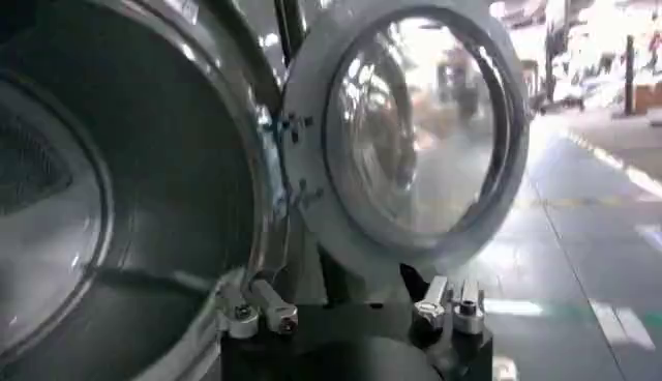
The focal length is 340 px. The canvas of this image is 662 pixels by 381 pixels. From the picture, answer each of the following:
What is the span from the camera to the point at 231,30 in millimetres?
440

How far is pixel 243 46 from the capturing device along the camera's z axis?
459 millimetres

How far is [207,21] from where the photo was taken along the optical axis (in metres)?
0.416

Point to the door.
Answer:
(414, 124)
